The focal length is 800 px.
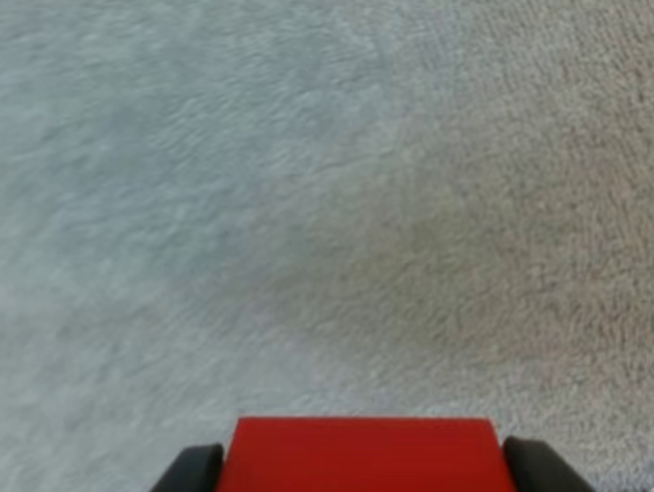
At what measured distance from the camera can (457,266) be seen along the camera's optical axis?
232mm

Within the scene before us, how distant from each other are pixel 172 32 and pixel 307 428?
0.488ft

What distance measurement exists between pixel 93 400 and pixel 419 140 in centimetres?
12.3

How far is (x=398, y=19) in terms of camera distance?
8.73 inches

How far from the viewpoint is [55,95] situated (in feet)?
0.74

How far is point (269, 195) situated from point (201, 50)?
0.146 ft

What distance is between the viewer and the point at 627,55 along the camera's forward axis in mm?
222

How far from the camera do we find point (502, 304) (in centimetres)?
23.3

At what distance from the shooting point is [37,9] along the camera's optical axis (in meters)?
0.22

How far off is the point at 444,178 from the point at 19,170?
0.12m

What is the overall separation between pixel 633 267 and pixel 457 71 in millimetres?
75

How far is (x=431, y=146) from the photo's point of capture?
22.7cm

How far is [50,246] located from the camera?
23.3 centimetres

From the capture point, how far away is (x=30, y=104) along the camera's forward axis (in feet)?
0.75

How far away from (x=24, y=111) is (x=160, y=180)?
0.04 meters

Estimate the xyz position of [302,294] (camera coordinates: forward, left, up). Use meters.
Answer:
(0.234, 0.007, -0.014)

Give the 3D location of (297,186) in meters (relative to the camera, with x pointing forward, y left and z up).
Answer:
(0.229, 0.008, 0.017)

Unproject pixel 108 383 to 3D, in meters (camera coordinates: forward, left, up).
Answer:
(0.239, 0.065, -0.041)
